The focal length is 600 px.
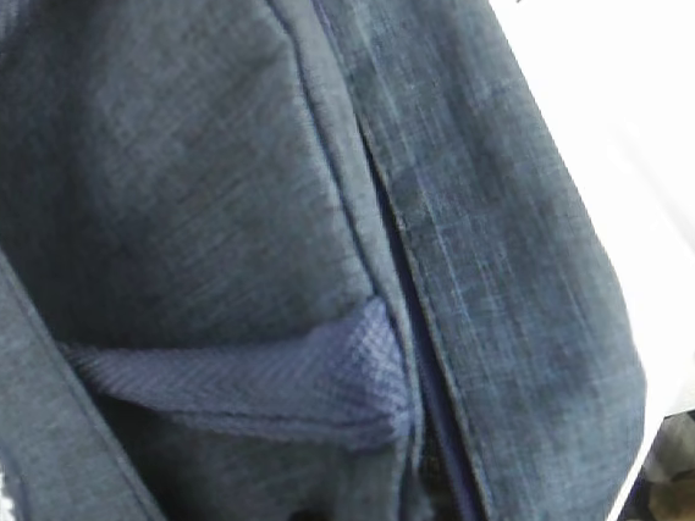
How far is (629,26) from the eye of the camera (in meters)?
0.599

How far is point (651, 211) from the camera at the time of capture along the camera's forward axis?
0.625 m

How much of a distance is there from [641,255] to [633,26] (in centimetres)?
22.9

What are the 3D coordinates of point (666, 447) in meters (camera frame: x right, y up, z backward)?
(0.803, -0.469, -1.577)

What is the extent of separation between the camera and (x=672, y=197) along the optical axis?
25.68 inches

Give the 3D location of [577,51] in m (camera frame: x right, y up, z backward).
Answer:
(0.245, 0.224, -0.643)

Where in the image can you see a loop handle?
(249,384)

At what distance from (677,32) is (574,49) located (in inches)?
3.88

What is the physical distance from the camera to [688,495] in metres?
1.282

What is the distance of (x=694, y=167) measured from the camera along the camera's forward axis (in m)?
0.625

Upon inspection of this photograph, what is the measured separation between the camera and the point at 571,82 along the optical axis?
64.7cm

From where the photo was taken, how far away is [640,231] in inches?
23.23

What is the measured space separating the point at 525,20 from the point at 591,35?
0.069m

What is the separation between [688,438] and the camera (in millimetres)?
1649
